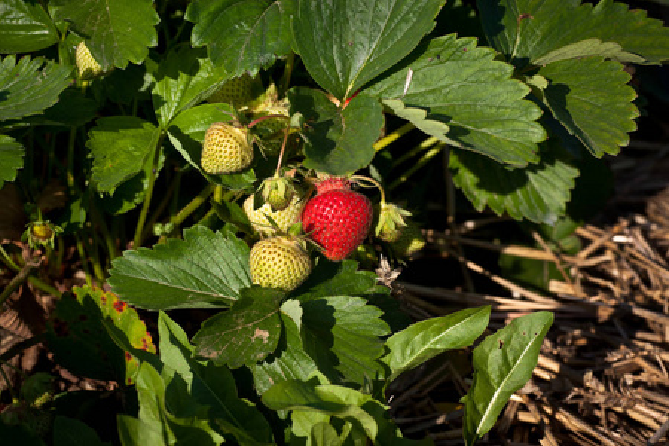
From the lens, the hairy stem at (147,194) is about 0.455m away.
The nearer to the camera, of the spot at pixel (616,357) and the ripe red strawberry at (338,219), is the ripe red strawberry at (338,219).
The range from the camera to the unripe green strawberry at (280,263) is 0.398m.
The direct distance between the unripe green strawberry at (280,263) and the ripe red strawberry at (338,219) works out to 0.032m.
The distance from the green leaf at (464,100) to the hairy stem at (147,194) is 0.148m.
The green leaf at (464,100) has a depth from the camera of 0.431m.
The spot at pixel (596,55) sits 0.460m from the camera.
